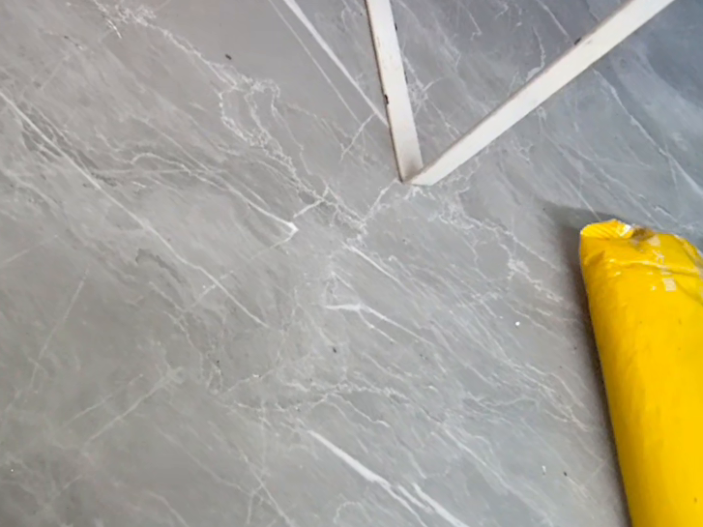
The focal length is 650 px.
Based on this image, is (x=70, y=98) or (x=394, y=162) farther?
(x=394, y=162)

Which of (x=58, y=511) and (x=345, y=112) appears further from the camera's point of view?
(x=345, y=112)

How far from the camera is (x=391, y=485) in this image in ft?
0.697

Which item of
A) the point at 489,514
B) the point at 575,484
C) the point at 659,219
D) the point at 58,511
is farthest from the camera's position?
the point at 659,219

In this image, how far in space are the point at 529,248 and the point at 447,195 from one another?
0.140ft

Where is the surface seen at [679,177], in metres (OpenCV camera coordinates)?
(0.163, -0.039, 0.364)

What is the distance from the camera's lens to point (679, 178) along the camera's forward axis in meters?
0.363

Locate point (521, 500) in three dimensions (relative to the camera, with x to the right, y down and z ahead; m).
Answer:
(0.058, 0.079, 0.237)

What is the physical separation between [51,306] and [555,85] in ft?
0.531

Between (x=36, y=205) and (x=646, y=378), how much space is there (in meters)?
0.223

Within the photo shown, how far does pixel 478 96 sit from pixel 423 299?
10.3 centimetres

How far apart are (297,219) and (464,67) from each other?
12.1 centimetres

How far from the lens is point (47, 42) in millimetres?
203

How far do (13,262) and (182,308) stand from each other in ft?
0.166

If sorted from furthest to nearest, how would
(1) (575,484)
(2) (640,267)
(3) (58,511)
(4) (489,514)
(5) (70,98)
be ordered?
(2) (640,267) > (1) (575,484) > (4) (489,514) > (5) (70,98) > (3) (58,511)

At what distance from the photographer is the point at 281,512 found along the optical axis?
0.190 m

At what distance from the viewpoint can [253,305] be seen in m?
0.209

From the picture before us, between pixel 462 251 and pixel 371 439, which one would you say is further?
pixel 462 251

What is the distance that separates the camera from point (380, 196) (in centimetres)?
25.3

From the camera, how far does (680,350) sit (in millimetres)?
266

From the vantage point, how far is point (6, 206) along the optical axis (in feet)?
0.584

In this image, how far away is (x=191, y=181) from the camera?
213 mm

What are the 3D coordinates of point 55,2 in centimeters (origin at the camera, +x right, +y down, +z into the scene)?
(-9.9, -8.1, 21.0)
